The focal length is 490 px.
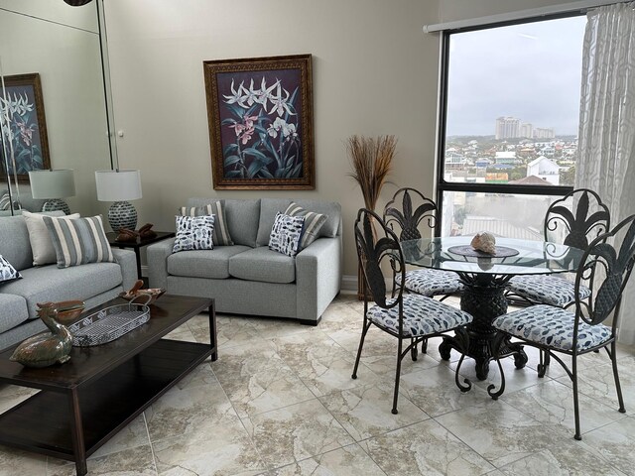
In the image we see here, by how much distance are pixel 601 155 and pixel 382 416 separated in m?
2.46

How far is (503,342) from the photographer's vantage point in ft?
9.48

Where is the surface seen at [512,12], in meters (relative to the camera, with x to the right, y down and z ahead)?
(1.50, -1.73, 3.79)

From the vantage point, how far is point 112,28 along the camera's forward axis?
498cm

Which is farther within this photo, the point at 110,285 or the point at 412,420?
the point at 110,285

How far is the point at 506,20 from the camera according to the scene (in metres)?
3.85

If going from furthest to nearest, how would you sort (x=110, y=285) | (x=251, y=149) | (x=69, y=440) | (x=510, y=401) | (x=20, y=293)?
(x=251, y=149), (x=110, y=285), (x=20, y=293), (x=510, y=401), (x=69, y=440)

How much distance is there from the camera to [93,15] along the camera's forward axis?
4945 millimetres

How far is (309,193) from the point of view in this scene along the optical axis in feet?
15.5

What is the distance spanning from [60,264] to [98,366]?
1.80 meters

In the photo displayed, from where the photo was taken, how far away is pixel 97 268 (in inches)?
150

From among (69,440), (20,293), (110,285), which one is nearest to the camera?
(69,440)

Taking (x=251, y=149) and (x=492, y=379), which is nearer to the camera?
(x=492, y=379)

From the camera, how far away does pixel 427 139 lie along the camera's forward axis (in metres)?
4.34

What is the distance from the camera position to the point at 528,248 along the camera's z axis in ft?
9.89

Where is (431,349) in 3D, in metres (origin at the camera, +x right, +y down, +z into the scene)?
(0.78, 0.77, 3.40)

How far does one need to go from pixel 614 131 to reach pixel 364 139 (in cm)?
195

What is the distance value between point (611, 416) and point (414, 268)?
2.29m

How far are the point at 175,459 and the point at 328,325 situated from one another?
182 cm

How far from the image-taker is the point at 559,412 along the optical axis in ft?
8.46

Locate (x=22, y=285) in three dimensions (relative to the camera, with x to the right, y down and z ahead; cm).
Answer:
(-198, 32, 331)

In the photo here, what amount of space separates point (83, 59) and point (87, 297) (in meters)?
2.61

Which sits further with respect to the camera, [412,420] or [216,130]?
[216,130]
